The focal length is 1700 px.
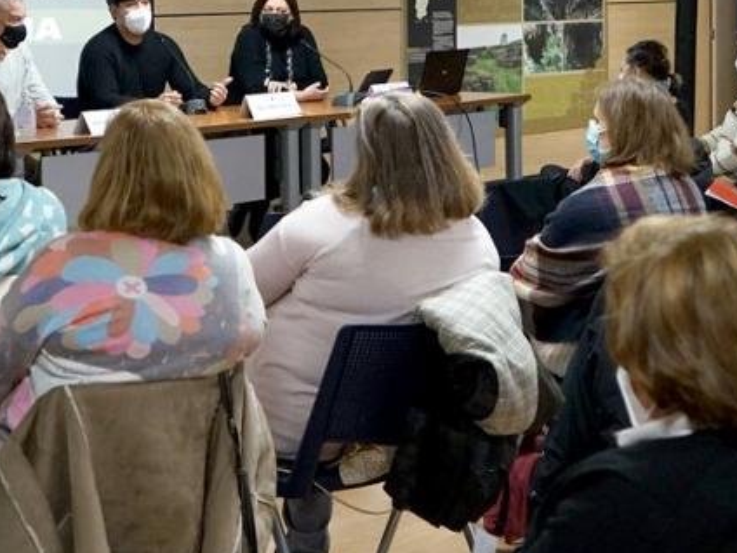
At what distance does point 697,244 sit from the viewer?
1944mm

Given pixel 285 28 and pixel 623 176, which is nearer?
pixel 623 176

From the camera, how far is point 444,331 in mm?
3325

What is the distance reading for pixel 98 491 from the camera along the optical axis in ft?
9.41

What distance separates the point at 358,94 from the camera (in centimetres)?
879

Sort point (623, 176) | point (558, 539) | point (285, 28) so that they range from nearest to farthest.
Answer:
point (558, 539) → point (623, 176) → point (285, 28)

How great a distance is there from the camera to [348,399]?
3.39 metres

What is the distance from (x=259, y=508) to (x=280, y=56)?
5.73 metres

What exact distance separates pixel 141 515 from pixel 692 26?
7.97m

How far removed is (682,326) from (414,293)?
64.6 inches

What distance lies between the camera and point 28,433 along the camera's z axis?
280 centimetres

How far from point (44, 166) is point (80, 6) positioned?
3075 mm

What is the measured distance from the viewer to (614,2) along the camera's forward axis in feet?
45.3

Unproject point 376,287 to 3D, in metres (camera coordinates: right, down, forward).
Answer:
(0.02, 0.02, 3.47)

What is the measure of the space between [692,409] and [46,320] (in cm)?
135

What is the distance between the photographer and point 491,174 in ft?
34.2

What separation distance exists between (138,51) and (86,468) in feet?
17.8

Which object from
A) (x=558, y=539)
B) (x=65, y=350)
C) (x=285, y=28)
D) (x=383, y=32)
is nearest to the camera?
(x=558, y=539)

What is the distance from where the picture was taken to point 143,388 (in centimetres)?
286

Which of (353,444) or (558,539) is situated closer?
(558,539)

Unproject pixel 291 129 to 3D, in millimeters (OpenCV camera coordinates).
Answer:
(-364, -695, 7997)

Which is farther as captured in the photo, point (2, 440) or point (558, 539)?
point (2, 440)

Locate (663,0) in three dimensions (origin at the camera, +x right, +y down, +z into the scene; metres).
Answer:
(2.52, -2.36, 14.33)
